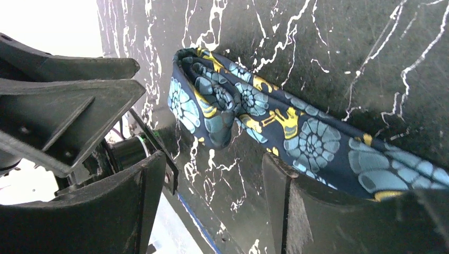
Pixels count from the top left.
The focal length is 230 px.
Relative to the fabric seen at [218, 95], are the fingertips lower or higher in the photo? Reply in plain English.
In the photo, the fingertips appear lower than the fabric seen at [218, 95].
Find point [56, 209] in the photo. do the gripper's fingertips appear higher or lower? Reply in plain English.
The gripper's fingertips are higher in the photo.
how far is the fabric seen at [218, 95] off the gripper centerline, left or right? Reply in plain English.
Maybe 0.004 metres to the right.
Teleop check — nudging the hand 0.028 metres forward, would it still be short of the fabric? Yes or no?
Yes
